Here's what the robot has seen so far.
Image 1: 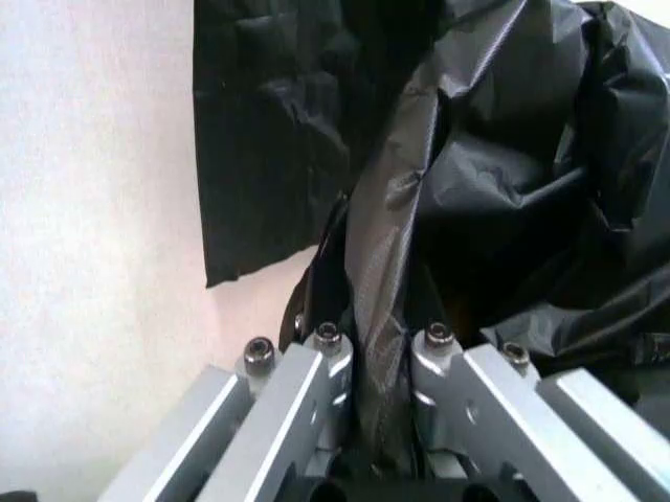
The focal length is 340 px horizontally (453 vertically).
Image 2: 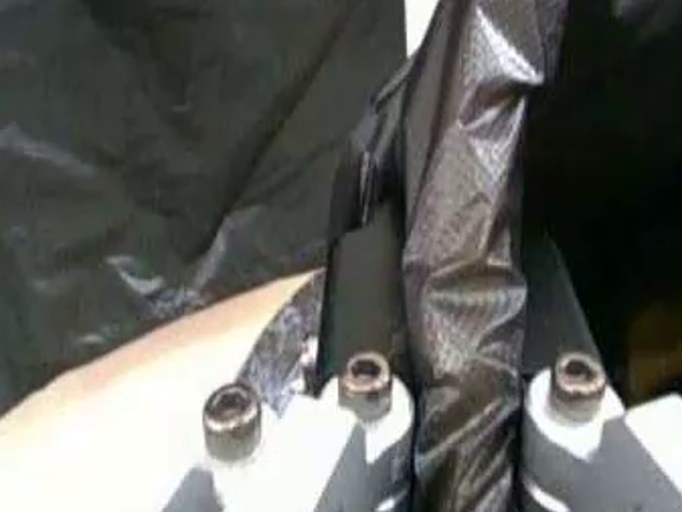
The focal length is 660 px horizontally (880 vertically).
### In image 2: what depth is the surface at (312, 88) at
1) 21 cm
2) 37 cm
2

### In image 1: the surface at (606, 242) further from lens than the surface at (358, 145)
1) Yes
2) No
2

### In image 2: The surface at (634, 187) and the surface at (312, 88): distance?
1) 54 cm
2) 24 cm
2

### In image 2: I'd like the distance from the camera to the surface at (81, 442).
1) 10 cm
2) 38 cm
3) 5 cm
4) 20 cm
2

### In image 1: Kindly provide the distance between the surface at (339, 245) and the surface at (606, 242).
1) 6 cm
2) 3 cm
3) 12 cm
3

